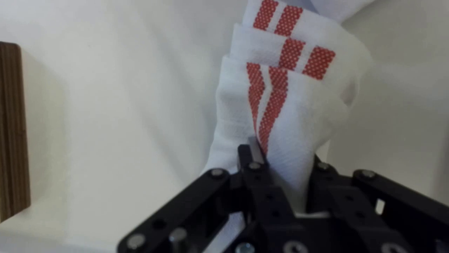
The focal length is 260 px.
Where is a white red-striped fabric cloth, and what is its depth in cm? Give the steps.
Pixel: (296, 62)
Opposite edges: (220, 73), (338, 127)
Apparent size = sqrt((338 - 220)^2 + (127 - 73)^2) = 130 px
True size: about 7.8 cm
Depth = focal length * true size / apparent size = 260 * 7.8 / 130 = 15.6 cm
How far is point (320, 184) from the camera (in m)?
0.117
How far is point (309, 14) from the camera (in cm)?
14.5
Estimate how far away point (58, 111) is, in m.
0.218
